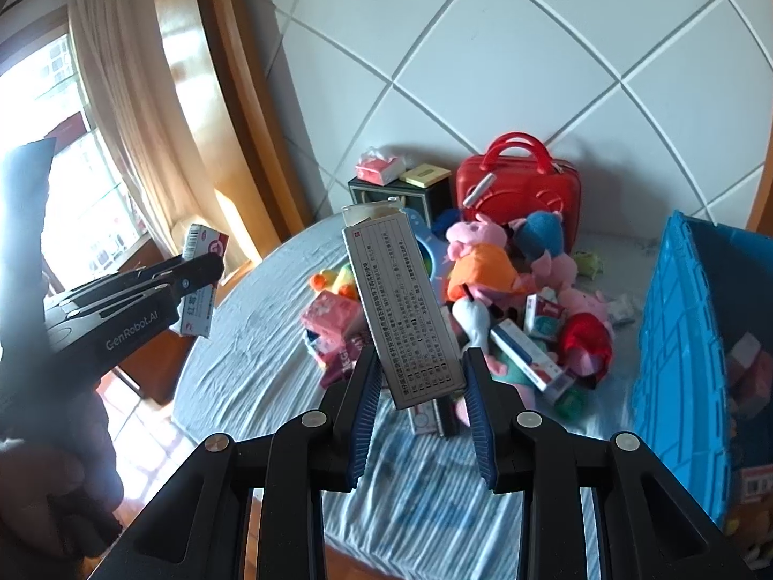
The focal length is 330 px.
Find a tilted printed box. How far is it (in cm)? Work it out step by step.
Location: (405, 300)
Endpoints: (369, 204), (435, 399)
Size in the image = sqrt((435 - 369)^2 + (399 - 204)^2) = 206 px
True size: about 8.1 cm
Depth = focal length * true size / size in the image = 330 * 8.1 / 206 = 13.0 cm
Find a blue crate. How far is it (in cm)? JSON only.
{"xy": [677, 333], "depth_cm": 29.8}
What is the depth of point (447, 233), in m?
0.704
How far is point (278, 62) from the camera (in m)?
0.873
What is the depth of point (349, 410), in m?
0.082
